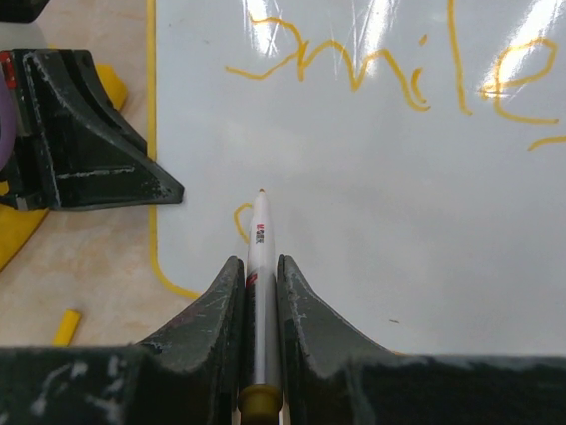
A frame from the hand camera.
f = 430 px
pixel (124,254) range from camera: 14.3 inches
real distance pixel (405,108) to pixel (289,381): 6.8 inches
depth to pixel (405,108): 8.7 inches
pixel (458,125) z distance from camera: 8.5 inches
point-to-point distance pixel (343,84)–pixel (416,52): 1.5 inches
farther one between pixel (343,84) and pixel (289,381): pixel (343,84)
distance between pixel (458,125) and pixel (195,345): 7.3 inches
